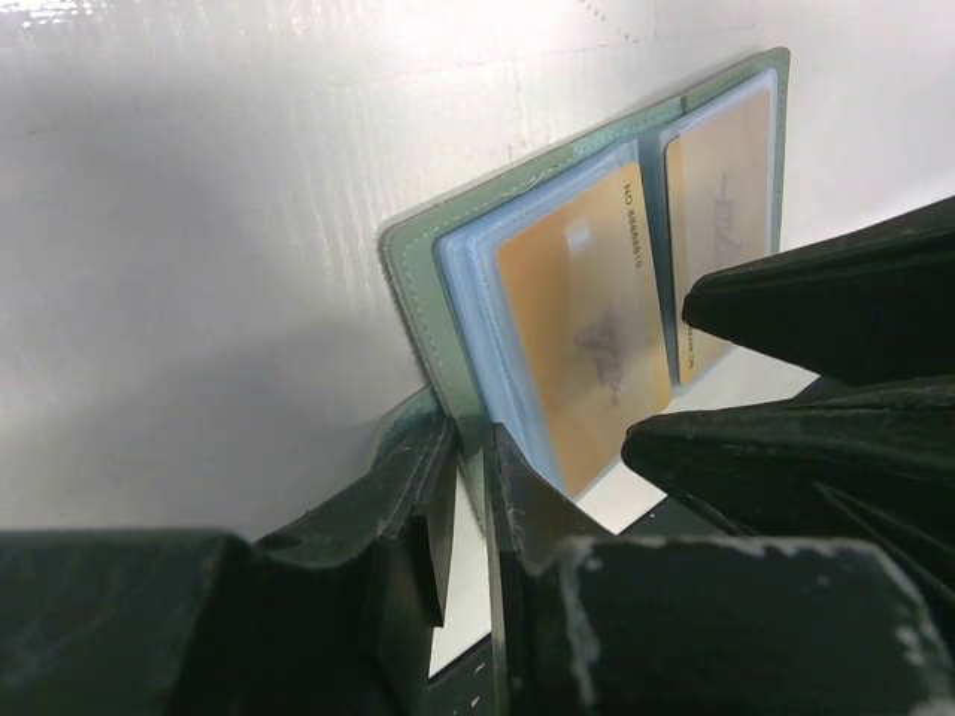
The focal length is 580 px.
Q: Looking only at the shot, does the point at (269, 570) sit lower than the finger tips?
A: Yes.
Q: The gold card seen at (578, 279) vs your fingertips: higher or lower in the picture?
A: Higher.
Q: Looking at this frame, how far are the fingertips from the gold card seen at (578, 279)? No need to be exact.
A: Around 5 centimetres.
